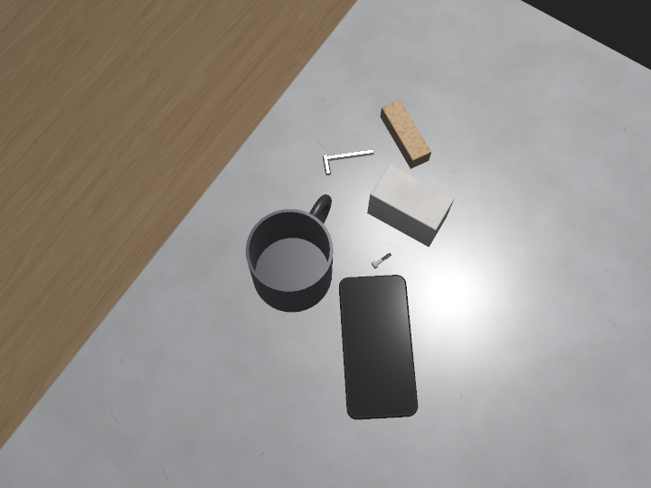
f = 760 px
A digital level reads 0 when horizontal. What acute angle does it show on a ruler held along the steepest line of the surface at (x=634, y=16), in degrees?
90
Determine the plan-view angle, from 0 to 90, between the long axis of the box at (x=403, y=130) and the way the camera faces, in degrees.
27
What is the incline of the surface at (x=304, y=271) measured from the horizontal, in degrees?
0
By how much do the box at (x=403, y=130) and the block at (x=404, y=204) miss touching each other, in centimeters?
3.0
